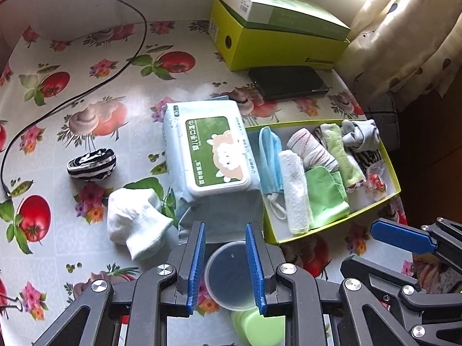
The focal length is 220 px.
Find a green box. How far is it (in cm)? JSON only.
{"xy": [277, 33], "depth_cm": 30.1}
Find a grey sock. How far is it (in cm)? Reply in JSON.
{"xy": [361, 136], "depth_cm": 28.8}
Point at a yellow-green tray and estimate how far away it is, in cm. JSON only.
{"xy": [395, 188], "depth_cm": 30.8}
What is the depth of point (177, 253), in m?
0.09
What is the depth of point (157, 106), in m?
0.31
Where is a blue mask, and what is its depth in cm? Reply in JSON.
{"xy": [269, 156], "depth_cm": 26.5}
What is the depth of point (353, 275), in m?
0.11
